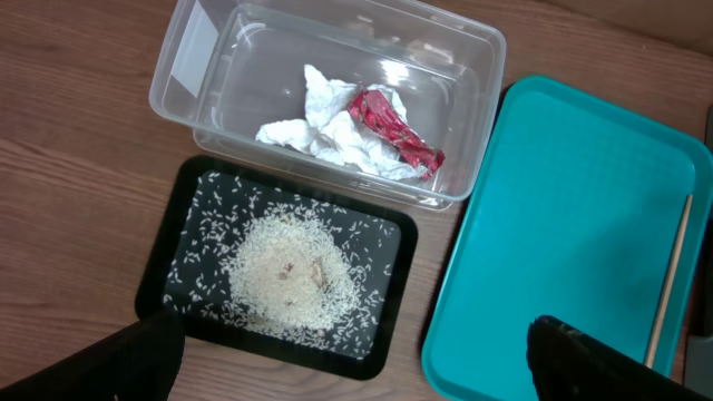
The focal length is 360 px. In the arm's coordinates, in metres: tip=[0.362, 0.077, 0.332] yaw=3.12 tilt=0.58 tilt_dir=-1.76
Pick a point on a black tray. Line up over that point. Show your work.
Black tray: at (360, 368)
Spot straight below the gripper: (325, 261)
Gap right in the image ~ 0.044 m
Gap up in the image ~ -0.122 m
Image right, in the arm's axes = (cos(yaw), sin(yaw)) = (cos(3.12), sin(3.12)) = (-1.000, 0.022)
Image up, in the arm's axes = (-sin(yaw), cos(yaw)) = (-0.022, -1.000)
Move = gap right * image right + gap up * image up = 0.044 * (-1.000, 0.022) + (-0.122) * (-0.022, -1.000) = (-0.041, 0.123) m
New position = tip + move = (0.362, 0.077) + (-0.041, 0.123) = (0.321, 0.200) m
Length of the move = sqrt((-0.041)**2 + 0.123**2) = 0.130 m
Lined up to begin with (within 0.02 m)? 0.130 >= 0.02, so no
